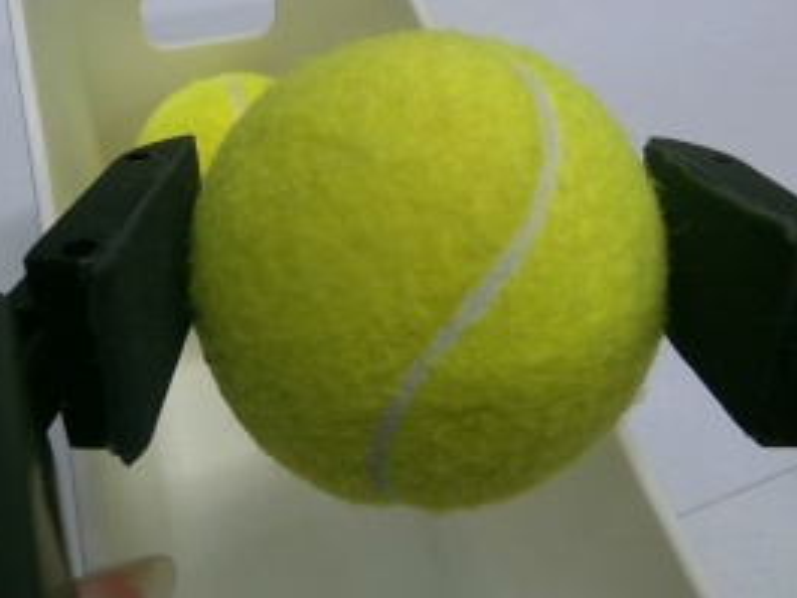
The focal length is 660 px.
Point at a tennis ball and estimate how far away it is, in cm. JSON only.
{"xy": [427, 249], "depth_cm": 7.5}
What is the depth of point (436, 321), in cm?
7.6
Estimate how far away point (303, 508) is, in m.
0.197
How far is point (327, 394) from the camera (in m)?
0.080
